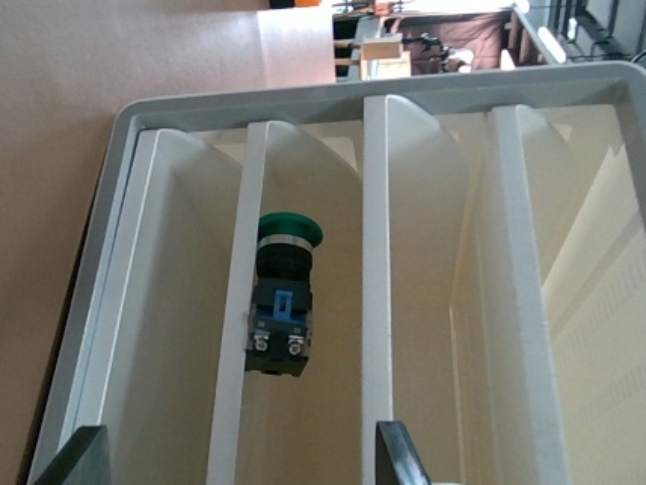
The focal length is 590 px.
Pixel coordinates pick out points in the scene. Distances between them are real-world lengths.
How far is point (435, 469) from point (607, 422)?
0.196 metres

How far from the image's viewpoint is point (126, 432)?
0.293 meters

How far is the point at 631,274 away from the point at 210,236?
26.8 centimetres

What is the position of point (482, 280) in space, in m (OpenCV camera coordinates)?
(0.098, 0.023, 0.371)

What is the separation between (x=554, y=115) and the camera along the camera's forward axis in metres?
0.318

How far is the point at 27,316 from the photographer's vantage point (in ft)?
0.828

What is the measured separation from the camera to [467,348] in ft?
1.529

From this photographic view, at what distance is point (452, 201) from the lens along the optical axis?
1.282 feet

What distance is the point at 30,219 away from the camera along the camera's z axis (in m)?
0.254

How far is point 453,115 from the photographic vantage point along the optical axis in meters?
0.325

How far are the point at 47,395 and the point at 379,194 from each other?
18.3cm

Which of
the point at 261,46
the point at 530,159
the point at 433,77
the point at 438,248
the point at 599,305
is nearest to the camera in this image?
the point at 433,77

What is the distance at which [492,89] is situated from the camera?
1.012 ft

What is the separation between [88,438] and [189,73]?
359 millimetres

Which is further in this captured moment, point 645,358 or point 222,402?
point 645,358

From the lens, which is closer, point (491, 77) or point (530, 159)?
point (491, 77)

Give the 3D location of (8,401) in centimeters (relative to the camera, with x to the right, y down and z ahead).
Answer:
(-13.3, 6.7, 23.9)

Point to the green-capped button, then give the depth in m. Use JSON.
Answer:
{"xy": [284, 301], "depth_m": 0.280}
